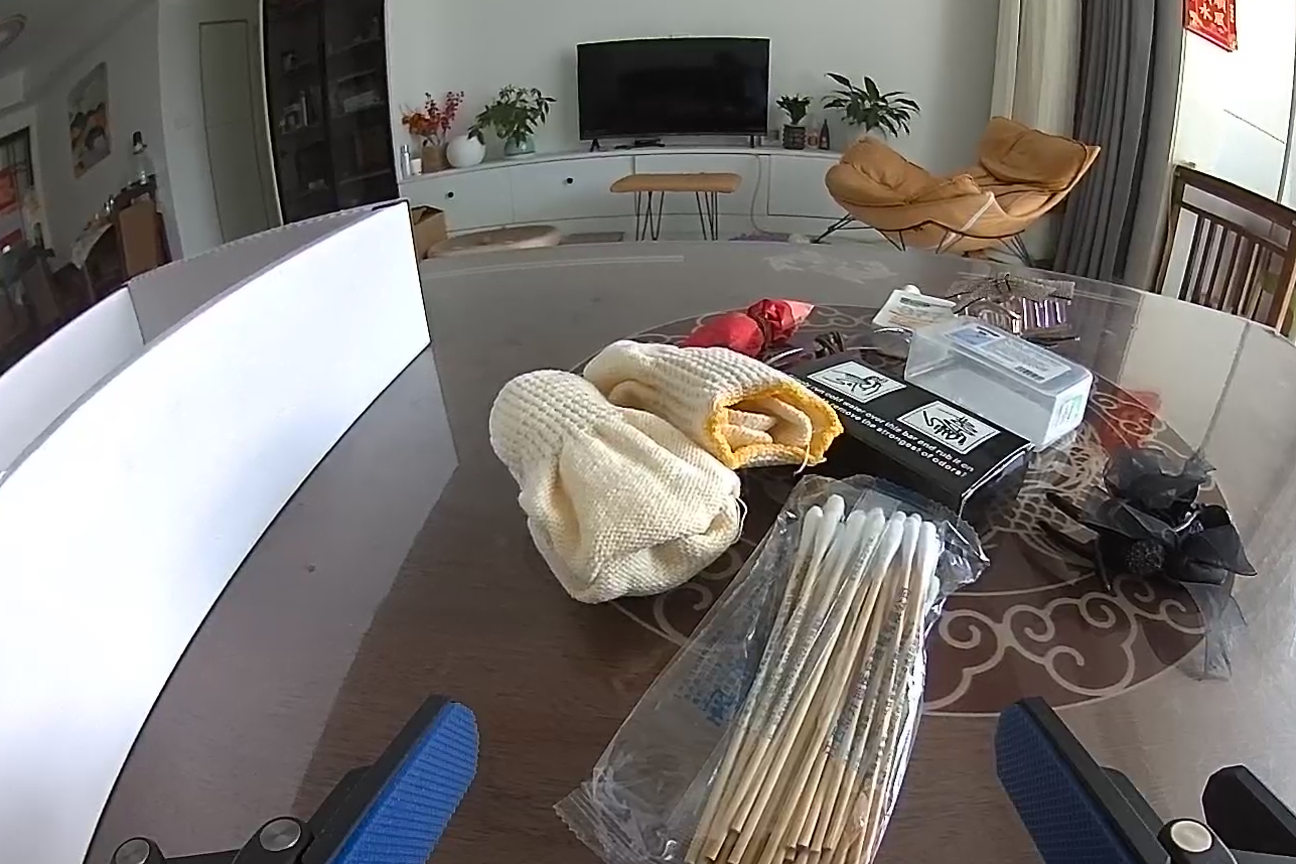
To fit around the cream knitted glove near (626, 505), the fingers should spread 55 millimetres.
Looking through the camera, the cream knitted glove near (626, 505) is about 171 millimetres away.
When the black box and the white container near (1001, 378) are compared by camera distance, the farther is the white container.
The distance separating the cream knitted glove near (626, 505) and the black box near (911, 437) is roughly 108 millimetres.
